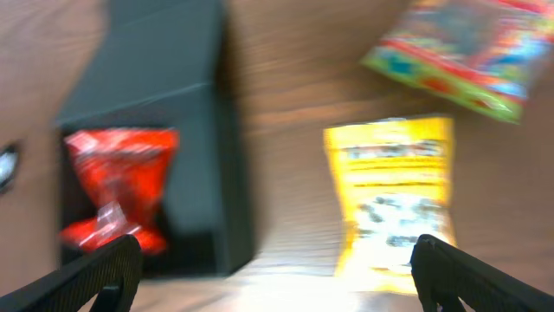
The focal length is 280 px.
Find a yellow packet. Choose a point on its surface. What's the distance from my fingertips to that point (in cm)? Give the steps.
Where the fingertips would meet: pixel (273, 258), depth ≈ 9.5 cm
Yellow packet: pixel (389, 154), depth ≈ 27.3 cm
Forward = object depth - fingertip depth = 27.3 - 9.5 = 17.8 cm
Right of the fingertips ≈ 11.3 cm
Down from the fingertips ≈ -3.5 cm
Total distance = sqrt(forward^2 + right^2 + down^2) = sqrt(17.8^2 + 11.3^2 + (-3.5)^2) = 21.4 cm
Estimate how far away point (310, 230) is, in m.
0.307
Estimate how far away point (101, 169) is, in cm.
32.0
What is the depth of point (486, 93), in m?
0.260
